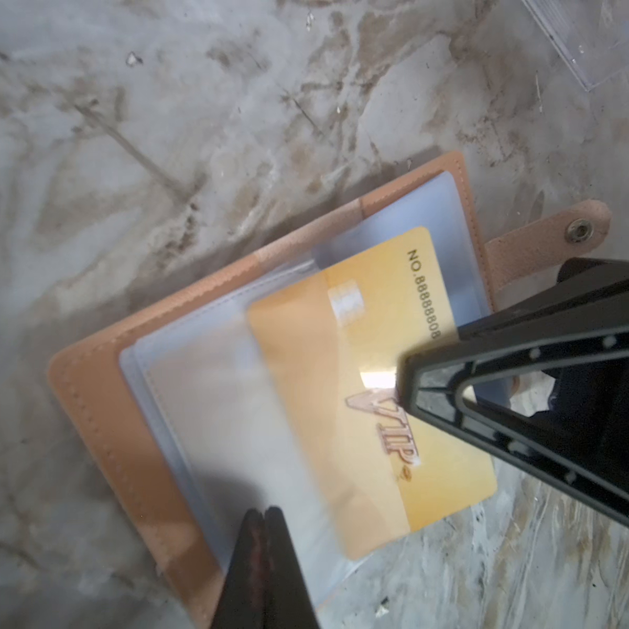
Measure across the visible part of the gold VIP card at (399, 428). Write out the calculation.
True span ≈ 7.9 cm
Edge pixels: (334, 265), (436, 519)
Apparent span = √((436 - 334)² + (519 - 265)²) = 274 px
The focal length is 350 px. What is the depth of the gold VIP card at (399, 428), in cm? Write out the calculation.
Depth = focal length · true span / apparent span = 350 · 7.9 / 274 = 10.1 cm
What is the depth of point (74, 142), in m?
0.085
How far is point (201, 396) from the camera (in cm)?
9.1
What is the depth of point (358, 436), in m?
0.103
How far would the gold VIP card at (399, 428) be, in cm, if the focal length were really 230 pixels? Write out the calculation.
Depth = focal length · true span / apparent span = 230 · 7.9 / 274 = 6.6 cm
